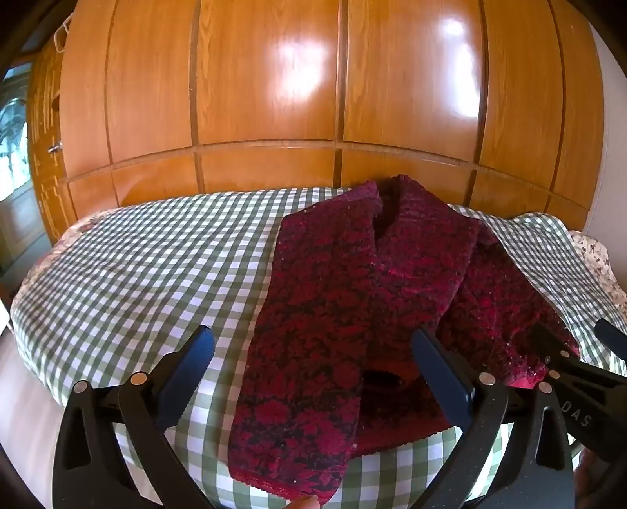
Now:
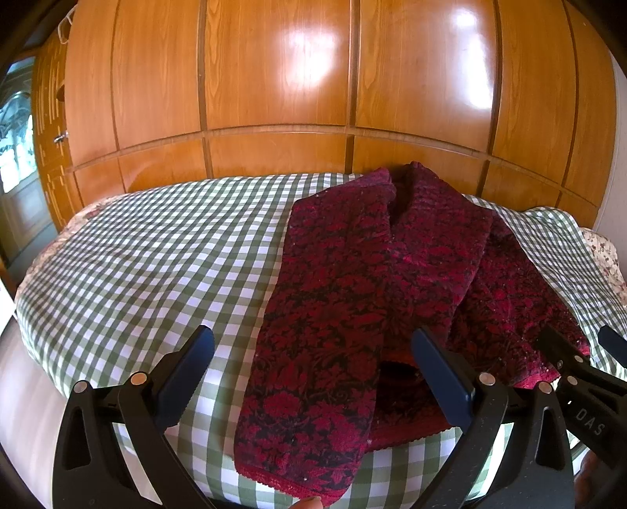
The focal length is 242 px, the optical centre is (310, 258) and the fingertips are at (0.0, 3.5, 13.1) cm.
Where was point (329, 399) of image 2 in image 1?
[316, 406]
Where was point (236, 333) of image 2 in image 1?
[228, 345]
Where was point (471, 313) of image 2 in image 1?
[456, 321]
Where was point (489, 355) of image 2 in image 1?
[473, 362]
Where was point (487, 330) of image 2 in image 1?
[471, 338]
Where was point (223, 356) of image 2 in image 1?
[216, 368]
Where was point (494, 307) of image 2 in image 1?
[479, 315]
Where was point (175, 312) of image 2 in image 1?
[169, 326]
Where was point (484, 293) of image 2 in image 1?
[469, 301]
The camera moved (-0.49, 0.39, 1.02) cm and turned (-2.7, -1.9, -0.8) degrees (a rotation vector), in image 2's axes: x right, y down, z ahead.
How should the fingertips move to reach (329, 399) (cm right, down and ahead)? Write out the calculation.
Same point in image 1: (316, 406)
Lens distortion: too large to triangulate
Depth ≈ 12.0 cm
Right of the camera ≈ 1.1 cm
Down from the camera ≈ 8.0 cm
Offset = (right, down, depth) - fingertips = (1.1, 8.0, 12.0) - (0.0, 3.5, 13.1) = (1.1, 4.5, -1.1) cm
Is that point where the fingertips would close? no
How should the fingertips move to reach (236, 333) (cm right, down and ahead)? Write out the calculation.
Same point in image 1: (228, 345)
Lens distortion: small
With the camera's turn undone = (228, 345) rotated by (2.7, 1.9, 0.8) degrees = (237, 330)
Disparity in y = 330 - 333 = -3 px, too small to triangulate
Depth ≈ 22.8 cm
Right of the camera ≈ -7.5 cm
Down from the camera ≈ 7.5 cm
Offset = (right, down, depth) - fingertips = (-7.5, 7.5, 22.8) - (0.0, 3.5, 13.1) = (-7.5, 4.0, 9.7) cm
Is that point where the fingertips would close? no
